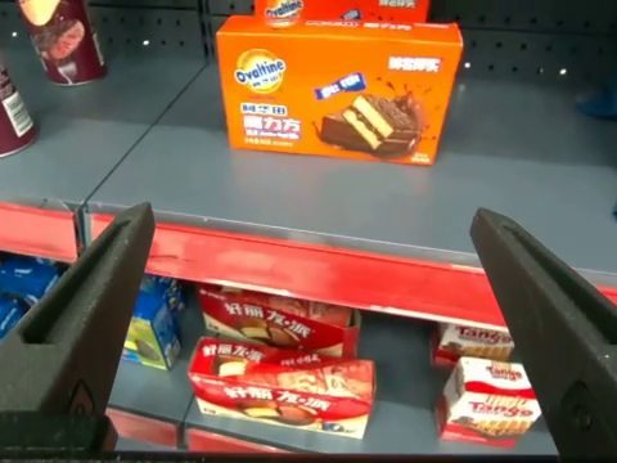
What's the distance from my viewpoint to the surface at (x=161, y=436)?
60.2cm
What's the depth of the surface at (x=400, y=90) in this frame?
32.8cm
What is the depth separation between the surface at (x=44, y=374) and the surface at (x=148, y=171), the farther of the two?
28.1cm
